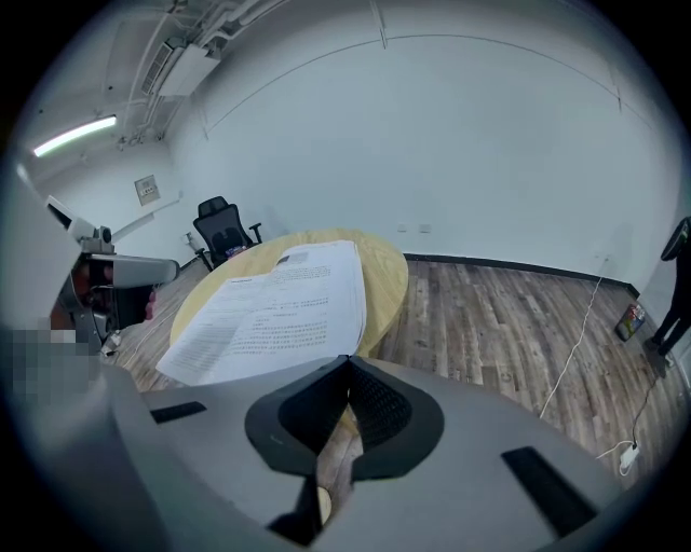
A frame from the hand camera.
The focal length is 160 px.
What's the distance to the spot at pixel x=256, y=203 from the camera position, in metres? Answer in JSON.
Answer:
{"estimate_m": 1.909}
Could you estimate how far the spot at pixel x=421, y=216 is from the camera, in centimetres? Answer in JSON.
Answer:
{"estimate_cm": 137.8}
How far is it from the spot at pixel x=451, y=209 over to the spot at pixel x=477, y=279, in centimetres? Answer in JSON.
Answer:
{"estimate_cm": 67.2}
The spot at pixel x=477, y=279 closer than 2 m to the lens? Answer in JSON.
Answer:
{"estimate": true}
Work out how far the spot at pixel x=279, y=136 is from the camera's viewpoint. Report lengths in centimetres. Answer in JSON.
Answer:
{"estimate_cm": 131.6}
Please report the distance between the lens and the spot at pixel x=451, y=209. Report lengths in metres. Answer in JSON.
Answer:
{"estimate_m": 1.244}
